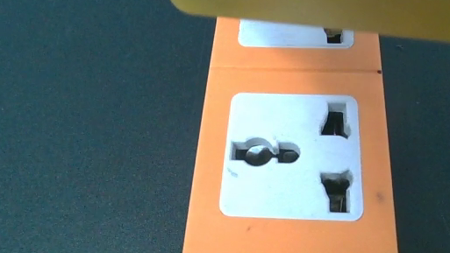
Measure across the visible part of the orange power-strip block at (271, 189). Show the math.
Physical size ~ 4.6 cm
Endpoints: (192, 189), (391, 189)
Apparent size = 391 - 192 = 199 px
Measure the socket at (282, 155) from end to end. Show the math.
Physical size ~ 3.2 cm
Endpoints: (226, 154), (360, 158)
Apparent size = sqrt((360 - 226)**2 + (158 - 154)**2) = 134 px
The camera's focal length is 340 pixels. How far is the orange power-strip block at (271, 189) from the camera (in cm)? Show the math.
Distance = focal length * physical size / apparent size = 340 * 4.6 / 199 = 7.9 cm
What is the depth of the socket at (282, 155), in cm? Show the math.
Distance = focal length * physical size / apparent size = 340 * 3.2 / 134 = 8.1 cm
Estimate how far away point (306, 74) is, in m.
0.089
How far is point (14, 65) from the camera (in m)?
0.140
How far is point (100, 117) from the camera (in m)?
0.128
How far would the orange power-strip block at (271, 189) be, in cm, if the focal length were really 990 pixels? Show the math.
Distance = focal length * physical size / apparent size = 990 * 4.6 / 199 = 22.9 cm
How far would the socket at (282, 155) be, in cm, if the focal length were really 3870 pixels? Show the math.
Distance = focal length * physical size / apparent size = 3870 * 3.2 / 134 = 92.4 cm
